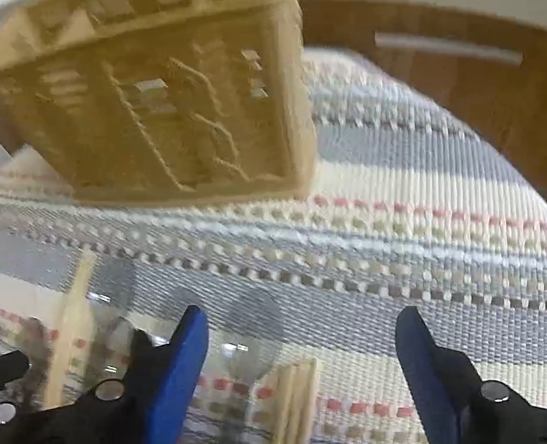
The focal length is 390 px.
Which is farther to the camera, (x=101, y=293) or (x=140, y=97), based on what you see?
(x=101, y=293)

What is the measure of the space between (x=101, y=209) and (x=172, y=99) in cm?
14.1

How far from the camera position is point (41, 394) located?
21.5 cm

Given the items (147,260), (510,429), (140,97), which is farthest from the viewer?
(147,260)

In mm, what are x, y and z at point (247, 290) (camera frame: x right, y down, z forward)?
(-16, 41, 229)

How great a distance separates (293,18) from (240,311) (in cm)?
16.1

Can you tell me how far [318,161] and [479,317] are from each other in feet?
0.49

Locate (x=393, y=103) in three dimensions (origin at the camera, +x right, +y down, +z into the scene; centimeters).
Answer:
(9.0, -9.0, 27.3)

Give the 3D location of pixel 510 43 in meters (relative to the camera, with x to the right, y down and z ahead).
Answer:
(0.213, -0.165, 0.275)

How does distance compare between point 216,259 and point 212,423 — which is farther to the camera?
point 216,259

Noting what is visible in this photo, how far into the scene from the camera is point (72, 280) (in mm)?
252

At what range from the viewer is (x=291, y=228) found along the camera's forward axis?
0.799ft

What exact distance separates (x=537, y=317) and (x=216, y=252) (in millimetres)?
207

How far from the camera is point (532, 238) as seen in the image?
0.695ft

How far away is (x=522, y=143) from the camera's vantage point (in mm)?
386

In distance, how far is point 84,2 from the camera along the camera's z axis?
0.19m

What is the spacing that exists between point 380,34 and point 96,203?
27.6 centimetres

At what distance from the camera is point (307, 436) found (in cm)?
18.4

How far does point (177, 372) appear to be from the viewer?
0.09m

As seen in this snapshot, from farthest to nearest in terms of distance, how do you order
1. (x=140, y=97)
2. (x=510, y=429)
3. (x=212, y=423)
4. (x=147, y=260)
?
(x=147, y=260) → (x=212, y=423) → (x=140, y=97) → (x=510, y=429)

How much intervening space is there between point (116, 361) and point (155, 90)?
164mm

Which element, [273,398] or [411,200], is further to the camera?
[411,200]

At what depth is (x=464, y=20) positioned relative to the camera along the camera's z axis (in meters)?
0.27
